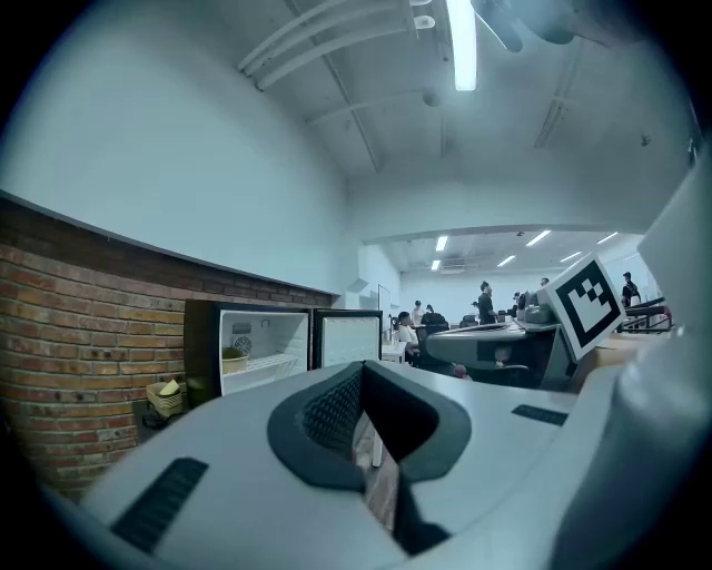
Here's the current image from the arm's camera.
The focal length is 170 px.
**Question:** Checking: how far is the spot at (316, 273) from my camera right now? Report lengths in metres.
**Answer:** 1.54 m.

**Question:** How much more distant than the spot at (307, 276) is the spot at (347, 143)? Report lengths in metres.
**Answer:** 0.28 m.

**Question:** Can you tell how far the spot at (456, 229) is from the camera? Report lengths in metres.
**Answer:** 1.75 m.

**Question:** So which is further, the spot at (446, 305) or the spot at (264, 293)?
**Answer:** The spot at (446, 305).

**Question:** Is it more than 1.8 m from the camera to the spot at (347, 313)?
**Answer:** No.

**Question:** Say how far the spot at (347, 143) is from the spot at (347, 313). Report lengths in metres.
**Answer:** 2.05 m.

